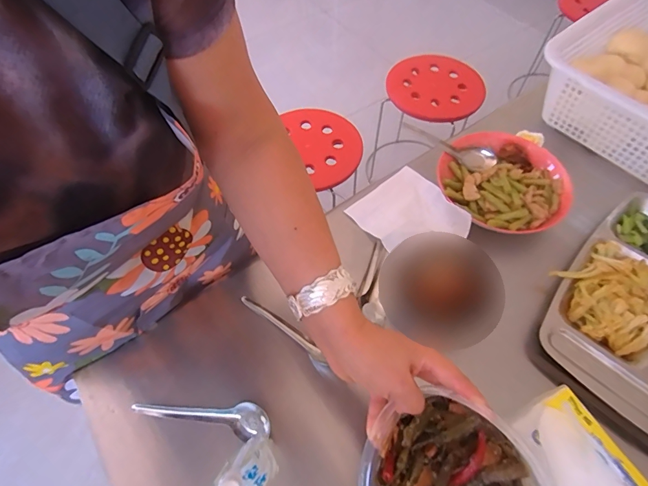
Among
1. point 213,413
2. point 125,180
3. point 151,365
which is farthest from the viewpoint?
point 151,365

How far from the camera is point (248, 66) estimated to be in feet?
0.95

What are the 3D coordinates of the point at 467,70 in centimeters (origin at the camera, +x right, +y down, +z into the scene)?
(45.9, -55.2, 120.9)

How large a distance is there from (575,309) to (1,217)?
1.964ft

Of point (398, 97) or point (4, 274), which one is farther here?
point (398, 97)

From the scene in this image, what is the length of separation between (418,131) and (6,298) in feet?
5.11

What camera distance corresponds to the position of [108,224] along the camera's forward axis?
22.7 cm

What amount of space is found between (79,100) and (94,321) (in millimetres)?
295

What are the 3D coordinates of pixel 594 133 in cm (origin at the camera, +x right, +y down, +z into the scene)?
(44.5, -18.2, 63.2)

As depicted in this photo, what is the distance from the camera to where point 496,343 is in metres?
0.56

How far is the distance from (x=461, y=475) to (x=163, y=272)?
0.35 meters

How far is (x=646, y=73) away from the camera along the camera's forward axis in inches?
27.15

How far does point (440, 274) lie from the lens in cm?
49.5

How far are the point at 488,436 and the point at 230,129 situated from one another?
1.173ft

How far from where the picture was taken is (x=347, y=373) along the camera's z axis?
33.5 centimetres

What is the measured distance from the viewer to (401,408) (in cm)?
34.0

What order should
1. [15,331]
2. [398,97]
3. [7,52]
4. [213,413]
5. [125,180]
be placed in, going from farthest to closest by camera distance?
[398,97]
[213,413]
[15,331]
[125,180]
[7,52]

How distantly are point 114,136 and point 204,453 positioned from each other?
0.83 m

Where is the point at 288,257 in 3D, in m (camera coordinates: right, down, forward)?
(-0.031, 0.012, 0.336)

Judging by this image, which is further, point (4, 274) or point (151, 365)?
point (151, 365)

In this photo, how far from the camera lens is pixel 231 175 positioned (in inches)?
12.66

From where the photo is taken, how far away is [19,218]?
0.21 metres

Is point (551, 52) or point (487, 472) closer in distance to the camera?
point (487, 472)
